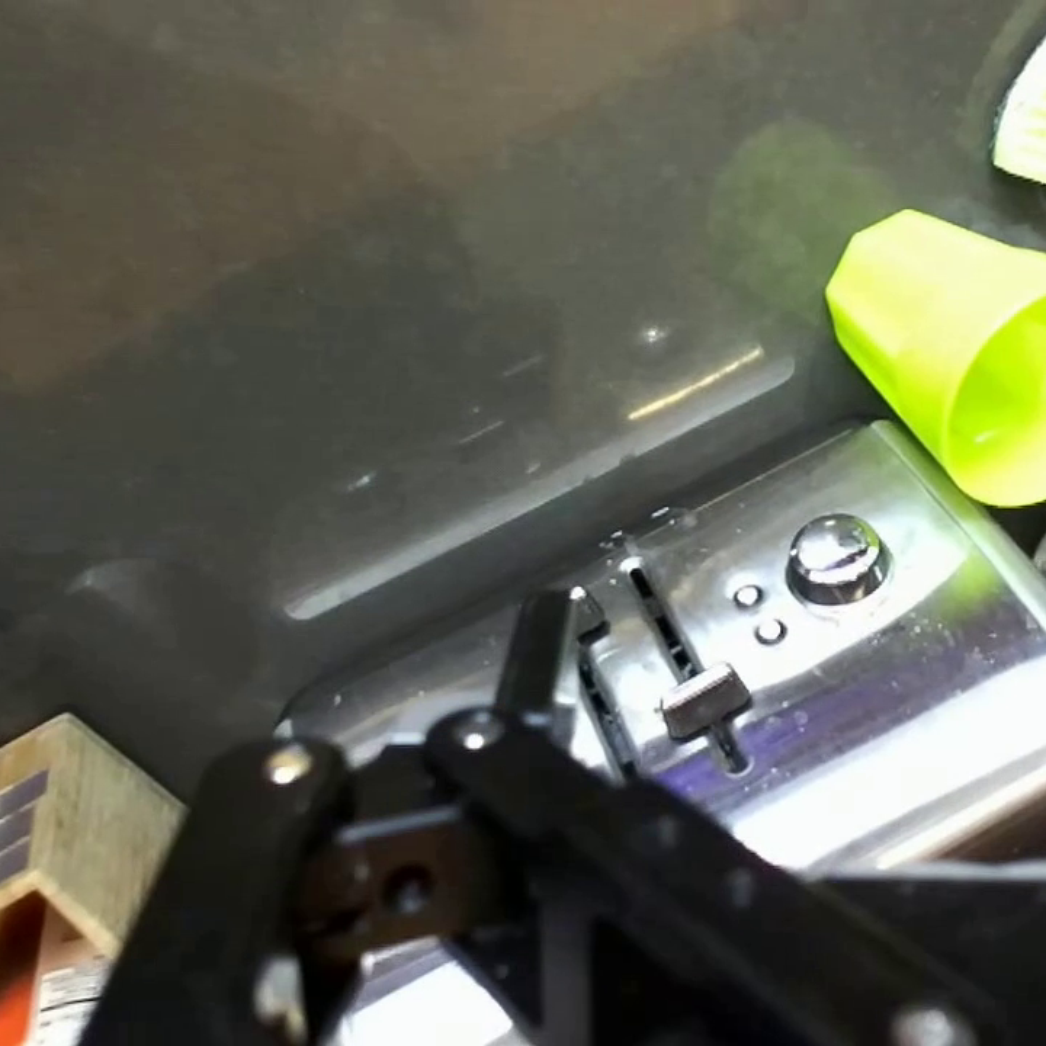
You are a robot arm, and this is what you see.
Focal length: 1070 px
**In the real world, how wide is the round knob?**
36 mm

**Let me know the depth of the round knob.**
380 mm

